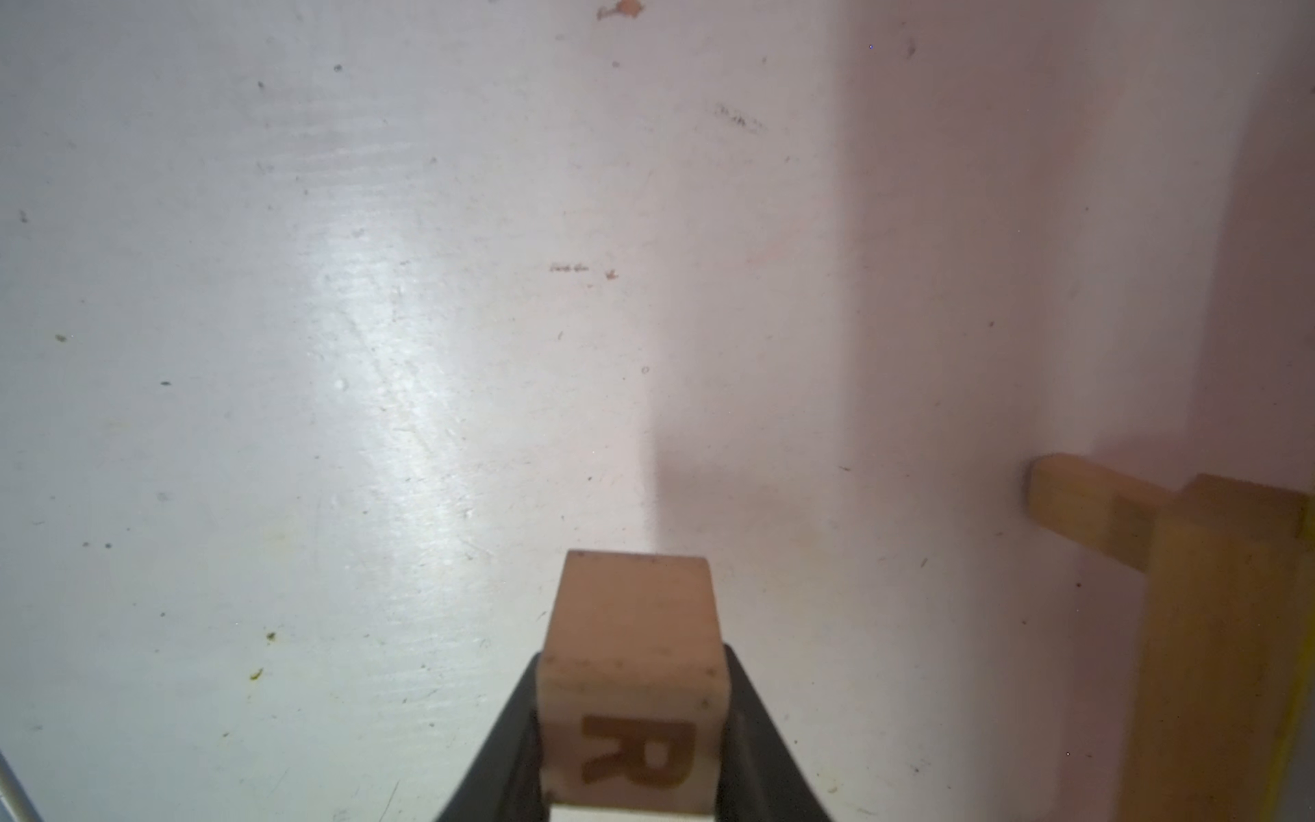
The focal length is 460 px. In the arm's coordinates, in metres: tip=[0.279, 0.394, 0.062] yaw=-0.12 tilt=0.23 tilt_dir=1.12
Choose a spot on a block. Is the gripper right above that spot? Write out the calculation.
Block: pixel (632, 675)
Spot straight below the gripper: (641, 673)
Gap right in the image ≈ -0.003 m
Gap up in the image ≈ 0.019 m
Image right, in the arm's axes = (cos(yaw), sin(yaw)) = (cos(-0.12), sin(-0.12)) = (0.993, -0.120)
Image up, in the arm's axes = (-sin(yaw), cos(yaw)) = (0.120, 0.993)
Move = gap right × image right + gap up × image up = -0.003 × (0.993, -0.120) + 0.019 × (0.120, 0.993) = (-0.001, 0.019) m
Target = tip + move = (0.279, 0.394) + (-0.001, 0.019) = (0.278, 0.413) m
Distance to move = √((-0.001)² + 0.019²) = 0.019 m
Lined up (within 0.02 m)? 0.019 < 0.02, so yes
